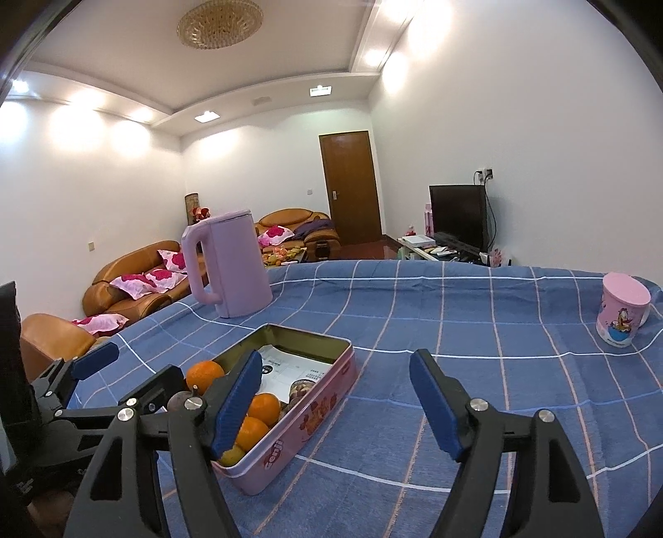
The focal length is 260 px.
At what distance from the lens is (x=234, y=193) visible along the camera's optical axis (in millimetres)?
4046

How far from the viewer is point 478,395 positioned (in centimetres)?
22.4

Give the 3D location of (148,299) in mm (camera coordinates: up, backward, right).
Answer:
(-122, -1734, -1581)

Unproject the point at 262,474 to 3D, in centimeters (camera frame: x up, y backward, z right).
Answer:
(-15.5, -16.0, -5.9)

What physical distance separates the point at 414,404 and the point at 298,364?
16.2cm

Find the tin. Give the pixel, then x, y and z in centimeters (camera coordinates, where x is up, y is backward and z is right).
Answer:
(306, 418), at (-12.3, -21.1, -2.6)

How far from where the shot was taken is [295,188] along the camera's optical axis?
4.132 metres

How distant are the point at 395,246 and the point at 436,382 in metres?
4.008

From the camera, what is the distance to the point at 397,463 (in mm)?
173

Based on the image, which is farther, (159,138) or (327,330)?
(159,138)

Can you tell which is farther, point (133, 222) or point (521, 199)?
point (133, 222)

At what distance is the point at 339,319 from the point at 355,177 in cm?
423.5

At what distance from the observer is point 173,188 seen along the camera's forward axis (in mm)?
3507

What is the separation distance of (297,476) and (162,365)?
319mm

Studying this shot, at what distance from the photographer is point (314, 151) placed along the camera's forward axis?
3.969 metres

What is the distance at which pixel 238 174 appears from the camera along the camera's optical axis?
12.984 ft

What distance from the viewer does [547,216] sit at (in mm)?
929

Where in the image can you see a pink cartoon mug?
[624, 308]

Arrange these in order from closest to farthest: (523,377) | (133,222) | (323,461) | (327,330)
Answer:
(323,461) < (523,377) < (327,330) < (133,222)
